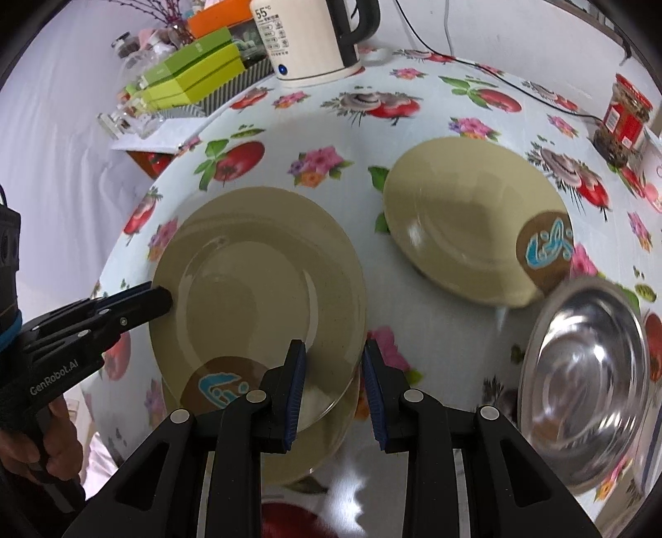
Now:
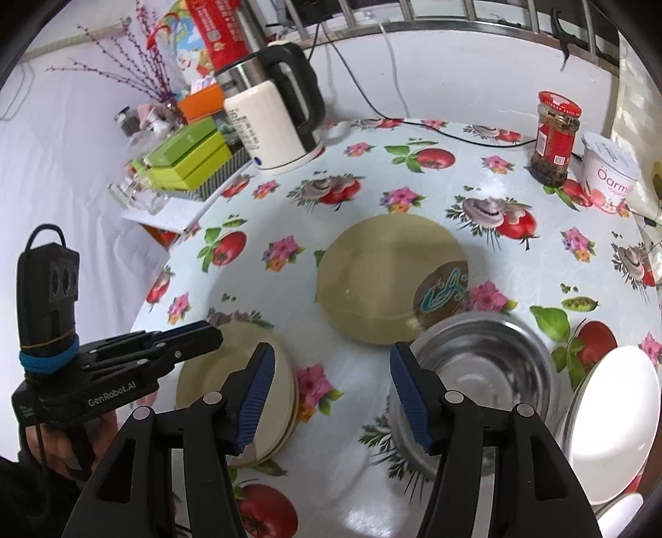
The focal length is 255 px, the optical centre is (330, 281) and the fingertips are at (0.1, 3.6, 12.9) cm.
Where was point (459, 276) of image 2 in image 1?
[563, 229]
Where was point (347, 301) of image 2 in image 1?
[431, 237]
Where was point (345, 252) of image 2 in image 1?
[424, 172]
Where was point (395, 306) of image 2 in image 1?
[493, 253]
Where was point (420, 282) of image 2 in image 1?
[520, 227]
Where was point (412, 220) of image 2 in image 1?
[501, 151]
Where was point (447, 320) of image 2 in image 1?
[565, 283]
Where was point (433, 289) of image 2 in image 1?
[536, 239]
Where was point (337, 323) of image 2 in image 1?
[420, 264]
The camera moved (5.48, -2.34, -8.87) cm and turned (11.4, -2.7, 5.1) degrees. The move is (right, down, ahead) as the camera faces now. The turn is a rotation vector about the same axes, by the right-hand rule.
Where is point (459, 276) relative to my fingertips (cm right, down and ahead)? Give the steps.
In image 1: (563, 229)
Lens distortion: too large to triangulate
Depth by eye ≈ 21.0 cm
Right of the camera ≈ 11.7 cm
Down from the camera ≈ -0.5 cm
Offset = (right, down, depth) − fingertips = (11.7, -0.5, 21.0) − (0.1, 3.6, 12.9) = (11.6, -4.1, 8.1) cm
Would the fingertips close on that exact spot? no
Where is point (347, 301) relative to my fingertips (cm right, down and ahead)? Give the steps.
In image 1: (431, 237)
Lens distortion: small
With the camera's turn undone = (431, 237) rotated by (-11.4, 2.7, -5.1) degrees = (441, 278)
Shift in x = 441 − 347 = 94 px
Pixels from centre = 441 − 330 = 111 px
Depth = (focal length × move right − pixels from centre × move ahead) / shift = (255 × 5.48 − 111 × (-8.87)) / 94 = (1397.4 − (-984.57)) / 94 = 2381.97 / 94 = 25.3 cm
Right of the camera = (x − centre x) × depth / focal length = (347 − 330) × 25.3 / 255 = 1.7 cm
Down from the camera = (y − centre y) × depth / focal length = (301 − 281) × 25.3 / 255 = 2.0 cm
Offset = (right, down, depth) − fingertips = (1.7, 2.0, 25.3) − (0.1, 3.6, 12.9) = (1.6, -1.6, 12.4) cm
Would the fingertips close on that exact spot? no
